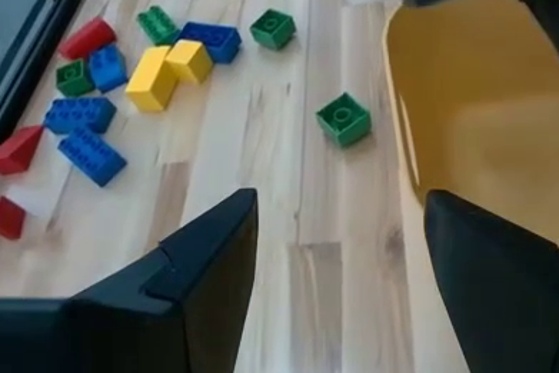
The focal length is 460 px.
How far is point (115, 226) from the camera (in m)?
0.38
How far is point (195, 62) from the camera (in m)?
0.45
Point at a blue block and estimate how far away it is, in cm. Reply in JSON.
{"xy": [86, 149], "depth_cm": 41.8}
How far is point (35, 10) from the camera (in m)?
2.42
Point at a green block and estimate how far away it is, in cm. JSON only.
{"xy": [343, 117], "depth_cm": 37.4}
